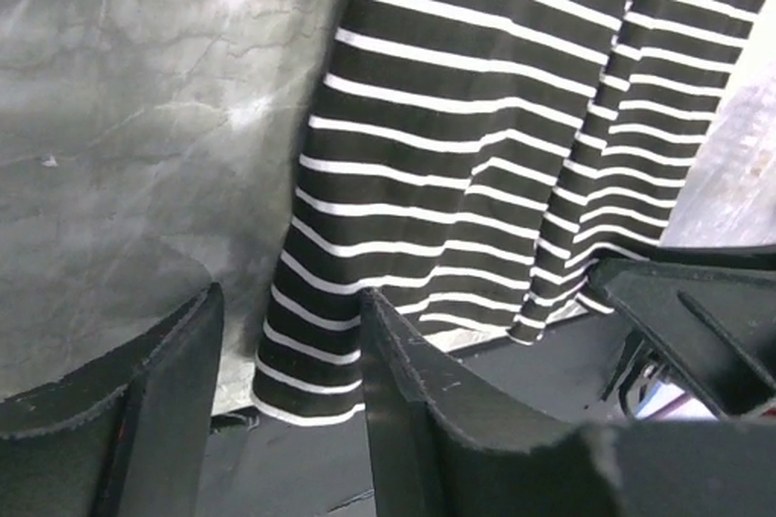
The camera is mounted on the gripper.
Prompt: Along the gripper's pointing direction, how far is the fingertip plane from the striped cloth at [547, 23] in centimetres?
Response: ~6.5 centimetres

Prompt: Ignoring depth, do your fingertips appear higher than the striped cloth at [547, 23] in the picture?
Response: no

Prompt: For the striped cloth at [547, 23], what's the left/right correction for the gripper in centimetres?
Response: 6.8 centimetres right

